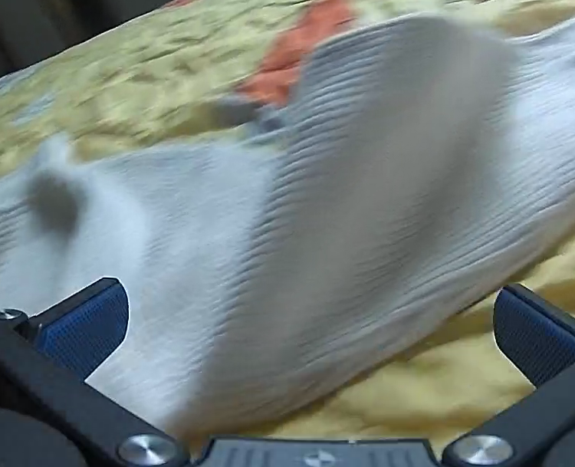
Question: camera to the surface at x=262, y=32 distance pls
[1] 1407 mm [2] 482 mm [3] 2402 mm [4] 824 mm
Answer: 2

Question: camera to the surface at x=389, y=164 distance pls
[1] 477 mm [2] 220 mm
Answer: 2

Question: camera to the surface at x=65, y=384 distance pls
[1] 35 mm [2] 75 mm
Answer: 2

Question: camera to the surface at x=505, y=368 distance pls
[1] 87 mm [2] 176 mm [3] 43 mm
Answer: 2

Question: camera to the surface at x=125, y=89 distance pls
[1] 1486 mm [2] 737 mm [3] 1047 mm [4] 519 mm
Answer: 4

